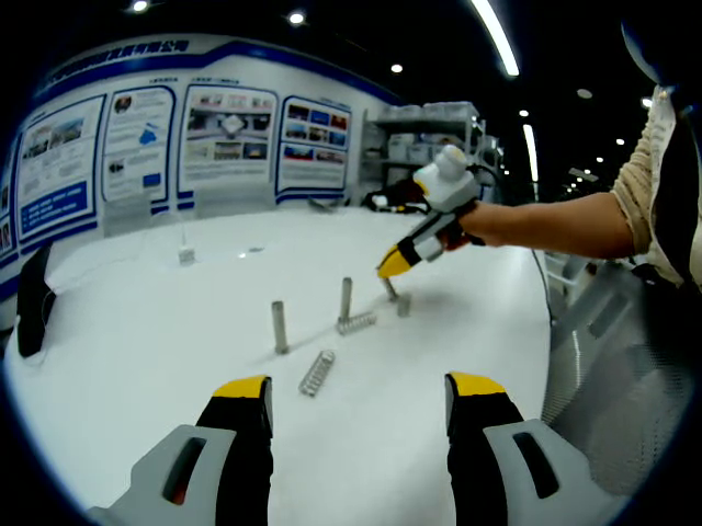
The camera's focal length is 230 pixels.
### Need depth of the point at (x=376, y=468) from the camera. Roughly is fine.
0.1 m.

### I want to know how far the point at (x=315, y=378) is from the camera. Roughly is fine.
0.2 m.

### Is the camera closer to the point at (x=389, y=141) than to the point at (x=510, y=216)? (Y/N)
N.

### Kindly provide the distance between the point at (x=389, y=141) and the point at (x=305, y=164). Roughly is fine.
1.1 m.

